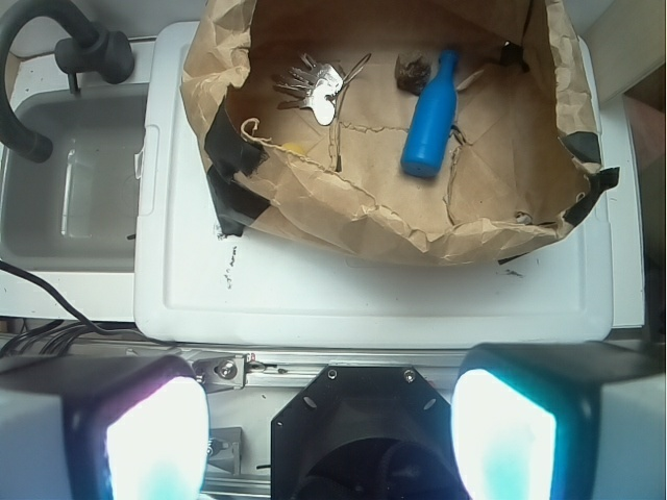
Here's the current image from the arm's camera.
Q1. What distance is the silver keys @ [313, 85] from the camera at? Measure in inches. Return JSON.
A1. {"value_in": 11.6}

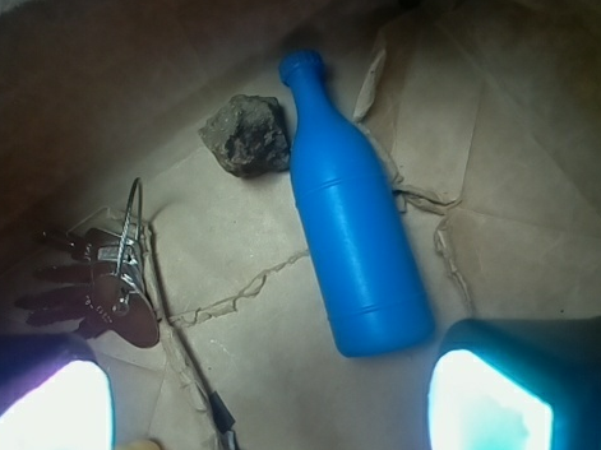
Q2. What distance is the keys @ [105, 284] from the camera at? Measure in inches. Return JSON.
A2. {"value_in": 6.4}

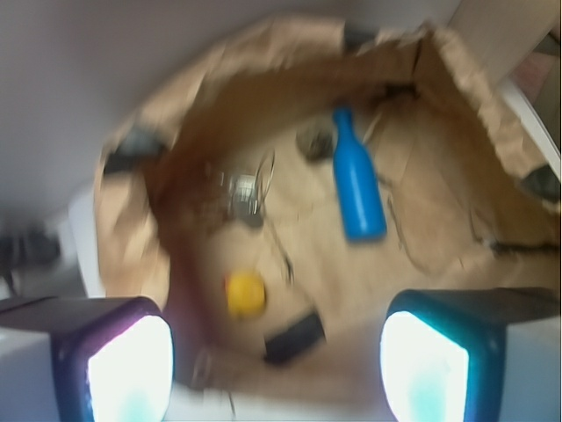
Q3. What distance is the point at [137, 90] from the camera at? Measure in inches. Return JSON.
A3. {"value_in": 8.2}

